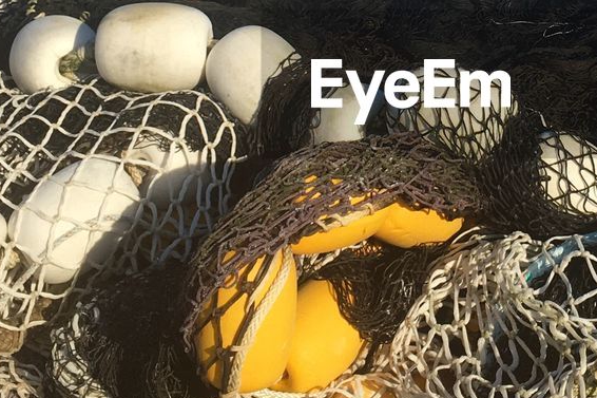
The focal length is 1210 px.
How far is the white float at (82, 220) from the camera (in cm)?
256.2
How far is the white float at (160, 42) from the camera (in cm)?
296.3
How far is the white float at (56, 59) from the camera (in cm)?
311.3
